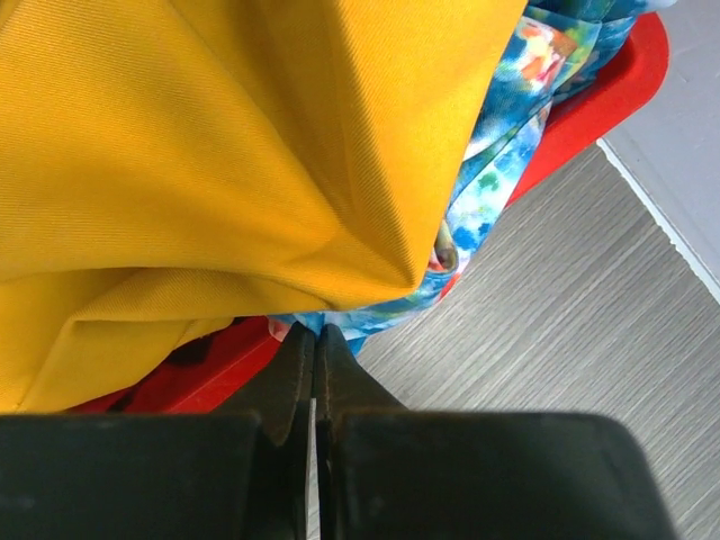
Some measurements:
Prompt: Find the depth of the spot at (459, 69).
Response: 10.8 cm.

Prompt: Compare the spot at (716, 323) with the spot at (531, 515): which one is closer to the camera?
Response: The spot at (531, 515).

Prompt: Give me the range from the camera to the spot at (626, 72).
Response: 17.2 cm.

